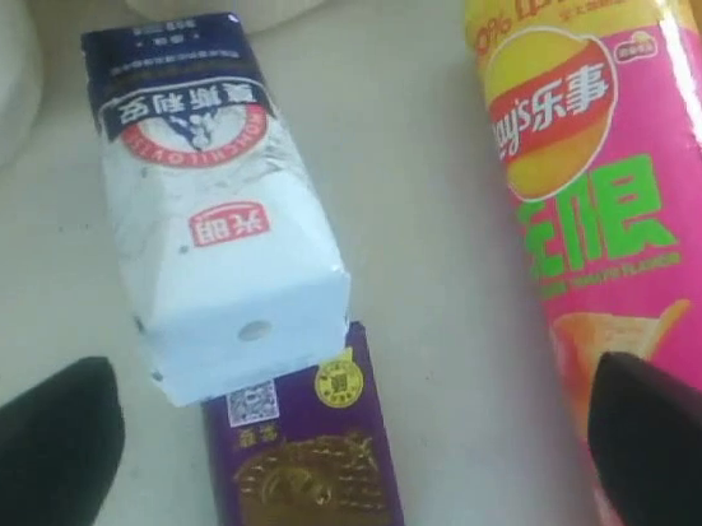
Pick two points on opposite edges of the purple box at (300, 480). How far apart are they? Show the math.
Actual span ≈ 4.7 cm
Opposite edges: (215, 496), (392, 465)
Apparent span = √((392 − 215)² + (496 − 465)²) = 180 px
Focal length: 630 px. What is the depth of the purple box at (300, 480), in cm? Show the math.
Depth = focal length × actual span / apparent span = 630 × 4.7 / 180 = 16.4 cm
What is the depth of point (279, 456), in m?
0.165
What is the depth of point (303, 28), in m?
0.233
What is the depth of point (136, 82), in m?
0.163
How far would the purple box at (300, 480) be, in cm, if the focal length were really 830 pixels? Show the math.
Depth = focal length × actual span / apparent span = 830 × 4.7 / 180 = 21.7 cm
